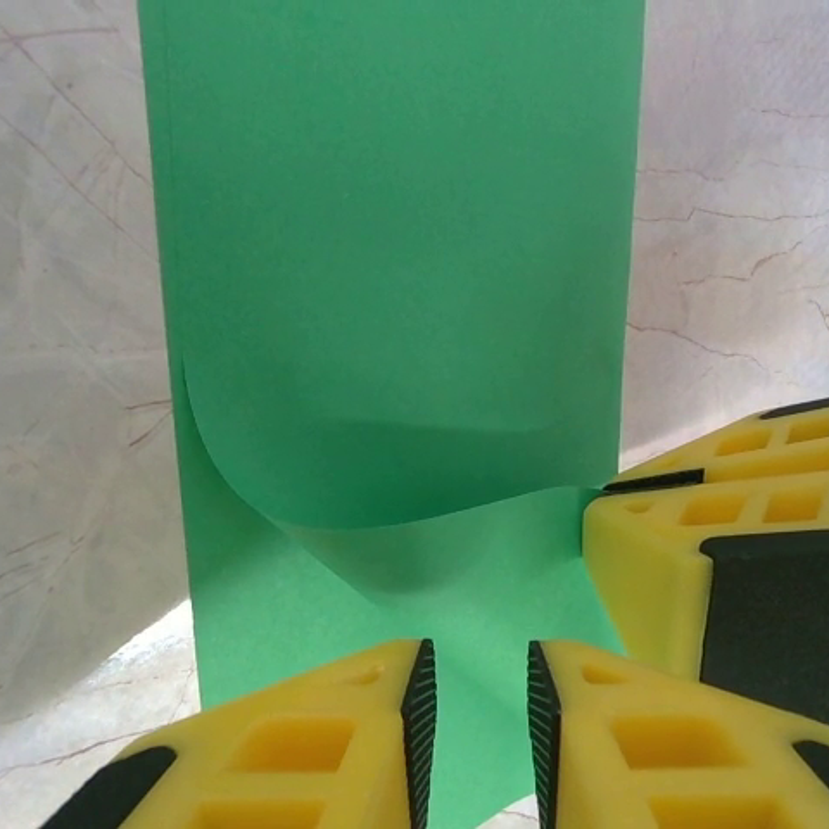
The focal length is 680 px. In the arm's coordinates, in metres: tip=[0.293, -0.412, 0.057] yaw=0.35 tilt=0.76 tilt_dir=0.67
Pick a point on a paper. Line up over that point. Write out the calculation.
Paper: at (399, 258)
Spot straight below the gripper: (344, 584)
Offset right in the picture ≈ 0.013 m
Offset up in the picture ≈ 0.055 m
Picture right, in the arm's axes = (cos(yaw), sin(yaw)) = (cos(0.35), sin(0.35)) = (0.939, 0.343)
Picture up, in the arm's axes = (-sin(yaw), cos(yaw)) = (-0.343, 0.939)
Move = offset right × picture right + offset up × picture up = 0.013 × (0.939, 0.343) + 0.055 × (-0.343, 0.939) = (-0.007, 0.056) m
Target = tip + move = (0.293, -0.412) + (-0.007, 0.056) = (0.286, -0.356) m
Distance to move = √((-0.007)² + 0.056²) = 0.056 m
Lined up to begin with (within 0.02 m)? 0.056 ≥ 0.02, so no
